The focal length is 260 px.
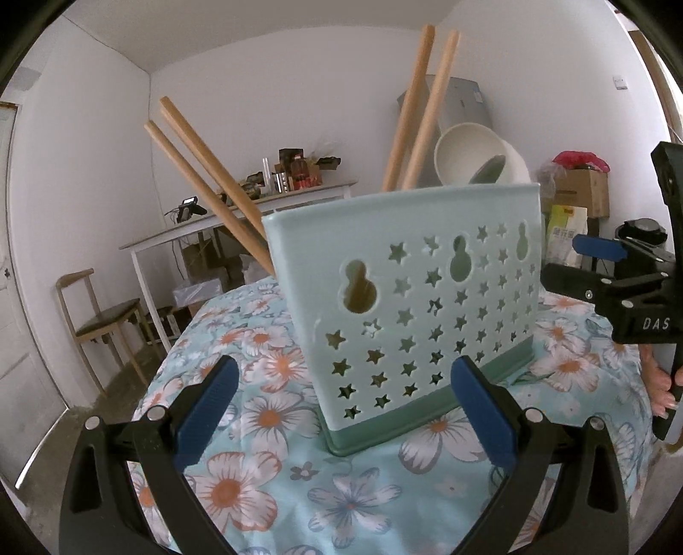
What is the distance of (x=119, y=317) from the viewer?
96.0 cm

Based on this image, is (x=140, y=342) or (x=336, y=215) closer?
(x=336, y=215)

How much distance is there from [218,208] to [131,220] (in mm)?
2350

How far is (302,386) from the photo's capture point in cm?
20.2

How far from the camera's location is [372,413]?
139 millimetres

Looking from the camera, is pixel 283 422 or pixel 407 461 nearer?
pixel 407 461

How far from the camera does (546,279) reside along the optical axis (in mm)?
130

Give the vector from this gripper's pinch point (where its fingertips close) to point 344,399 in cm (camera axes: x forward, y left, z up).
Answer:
(0.1, -0.1, -2.6)

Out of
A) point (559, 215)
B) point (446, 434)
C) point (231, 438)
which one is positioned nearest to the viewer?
point (446, 434)

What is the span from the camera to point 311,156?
2.156m

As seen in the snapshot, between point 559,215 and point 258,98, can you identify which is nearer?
point 559,215

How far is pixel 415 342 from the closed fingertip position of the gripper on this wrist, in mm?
40

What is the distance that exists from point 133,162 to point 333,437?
8.869 feet

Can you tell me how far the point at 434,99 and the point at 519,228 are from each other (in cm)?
9.8

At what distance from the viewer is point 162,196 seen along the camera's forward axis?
80.72 inches

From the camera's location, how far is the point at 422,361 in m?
0.140

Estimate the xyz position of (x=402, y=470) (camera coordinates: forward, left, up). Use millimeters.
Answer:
(114, -33, -100)

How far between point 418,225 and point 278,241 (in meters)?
0.064

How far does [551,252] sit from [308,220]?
171.1cm

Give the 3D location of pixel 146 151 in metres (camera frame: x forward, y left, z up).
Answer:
(1.805, 1.960, 1.347)

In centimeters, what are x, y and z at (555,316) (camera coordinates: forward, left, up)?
(21.3, -23.0, -3.3)

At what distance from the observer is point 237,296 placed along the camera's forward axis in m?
0.479

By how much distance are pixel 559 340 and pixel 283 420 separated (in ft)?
0.813

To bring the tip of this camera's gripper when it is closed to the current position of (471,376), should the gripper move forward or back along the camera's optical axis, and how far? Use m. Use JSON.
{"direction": "back", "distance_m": 0.042}

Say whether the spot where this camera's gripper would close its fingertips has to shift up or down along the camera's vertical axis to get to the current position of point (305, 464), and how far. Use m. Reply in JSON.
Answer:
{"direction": "down", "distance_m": 0.071}

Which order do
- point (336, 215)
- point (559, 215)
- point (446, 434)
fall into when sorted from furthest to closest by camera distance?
point (559, 215) → point (446, 434) → point (336, 215)

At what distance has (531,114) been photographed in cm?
129.7
